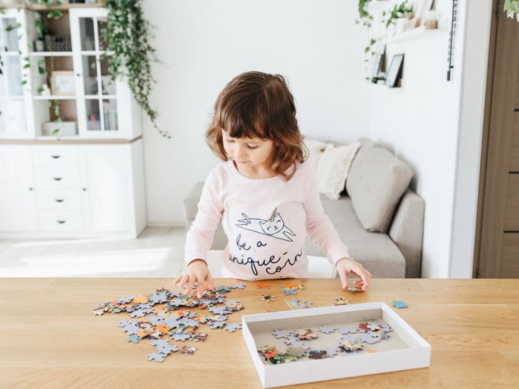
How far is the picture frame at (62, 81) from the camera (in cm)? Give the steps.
Opposite edges: (50, 83), (75, 83)
True size ≈ 21.0 cm
Size in pixels = 75 - 50 = 25 px
Focal length ≈ 510 px
Distance from the camera = focal length · true size / size in pixels = 510 · 21.0 / 25 = 428.4 cm
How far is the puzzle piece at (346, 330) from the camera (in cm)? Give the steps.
Opposite edges: (338, 331), (355, 328)
True size ≈ 3.6 cm
Size in pixels = √((355 - 338)² + (331 - 328)²) = 17 px
Distance from the camera = focal length · true size / size in pixels = 510 · 3.6 / 17 = 108.0 cm
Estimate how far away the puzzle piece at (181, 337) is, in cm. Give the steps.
Opposite edges: (171, 336), (190, 337)
True size ≈ 3.8 cm
Size in pixels = √((190 - 171)² + (337 - 336)²) = 19 px
Distance from the camera = focal length · true size / size in pixels = 510 · 3.8 / 19 = 102.0 cm
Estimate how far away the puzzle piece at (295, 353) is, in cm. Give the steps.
Opposite edges: (287, 349), (305, 355)
True size ≈ 3.6 cm
Size in pixels = √((305 - 287)² + (355 - 349)²) = 19 px
Distance from the camera = focal length · true size / size in pixels = 510 · 3.6 / 19 = 96.6 cm
